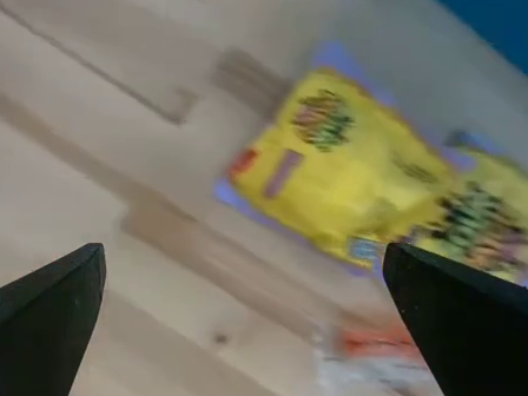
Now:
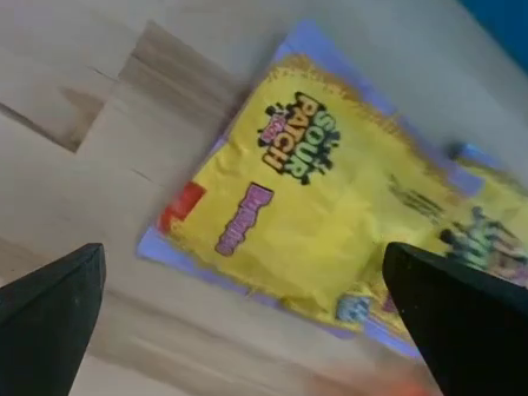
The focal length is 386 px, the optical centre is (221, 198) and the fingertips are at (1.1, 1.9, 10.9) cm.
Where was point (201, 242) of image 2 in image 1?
[254, 189]
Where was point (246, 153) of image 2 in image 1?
[285, 129]
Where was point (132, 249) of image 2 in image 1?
[210, 191]
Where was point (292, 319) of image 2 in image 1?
[318, 255]
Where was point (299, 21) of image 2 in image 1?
[328, 42]
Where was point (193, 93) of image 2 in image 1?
[256, 91]
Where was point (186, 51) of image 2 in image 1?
[252, 63]
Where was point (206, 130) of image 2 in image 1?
[262, 114]
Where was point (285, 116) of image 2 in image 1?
[313, 105]
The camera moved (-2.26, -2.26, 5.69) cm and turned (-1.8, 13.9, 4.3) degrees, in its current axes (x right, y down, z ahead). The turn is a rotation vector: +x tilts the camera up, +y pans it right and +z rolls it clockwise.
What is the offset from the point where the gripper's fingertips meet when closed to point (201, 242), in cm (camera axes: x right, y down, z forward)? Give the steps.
Match in image 1: (254, 189)
Lens distortion: small
Without the rotation = (254, 189) rotated by (1.8, -13.9, -4.3) degrees = (159, 178)
Parallax in y = 178 - 242 = -64 px
Pixels from centre = 178 - 198 = -20 px
Depth = (focal length * move down - pixels from centre * move ahead) / parallax = (386 * (-2.26) - (-20) * 5.69) / (-64) = (-872.36 - (-113.8)) / (-64) = -758.56 / (-64) = 11.9 cm
Right of the camera = (x - centre x) * depth / focal length = (201 - 221) * 11.9 / 386 = -0.6 cm
Down from the camera = (y - centre y) * depth / focal length = (242 - 198) * 11.9 / 386 = 1.4 cm
From the fingertips = (right, down, depth) - fingertips = (-0.6, 1.4, 11.9) - (1.1, 1.9, 10.9) = (-1.7, -0.5, 1.0) cm
Between the fingers? maybe
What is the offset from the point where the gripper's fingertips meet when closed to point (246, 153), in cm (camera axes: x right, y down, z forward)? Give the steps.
Match in image 1: (285, 129)
Lens distortion: small
Without the rotation = (285, 129) rotated by (1.8, -13.9, -4.3) degrees = (185, 116)
Parallax in x = 185 - 246 = -61 px
Pixels from centre = 185 - 221 = -36 px
Depth = (focal length * move right - pixels from centre * move ahead) / parallax = (386 * (-2.26) - (-36) * 5.69) / (-61) = (-872.36 - (-204.84)) / (-61) = -667.52 / (-61) = 10.9 cm
Right of the camera = (x - centre x) * depth / focal length = (246 - 221) * 10.9 / 386 = 0.7 cm
Down from the camera = (y - centre y) * depth / focal length = (153 - 198) * 10.9 / 386 = -1.3 cm
From the fingertips = (right, down, depth) - fingertips = (0.7, -1.3, 10.9) - (1.1, 1.9, 10.9) = (-0.4, -3.2, 0.0) cm
Between the fingers? no
